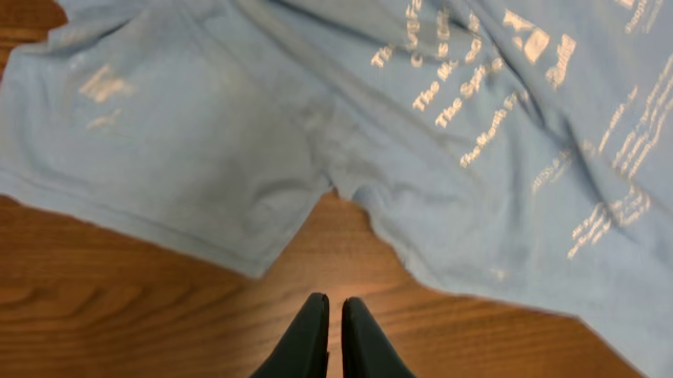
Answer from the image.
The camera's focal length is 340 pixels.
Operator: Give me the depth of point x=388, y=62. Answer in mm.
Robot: 219 millimeters
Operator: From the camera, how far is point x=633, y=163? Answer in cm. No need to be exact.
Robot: 25 centimeters
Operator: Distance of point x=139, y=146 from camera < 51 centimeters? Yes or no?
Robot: Yes
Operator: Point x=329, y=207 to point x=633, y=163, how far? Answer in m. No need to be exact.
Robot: 0.23 meters
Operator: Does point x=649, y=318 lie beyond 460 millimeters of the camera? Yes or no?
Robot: No
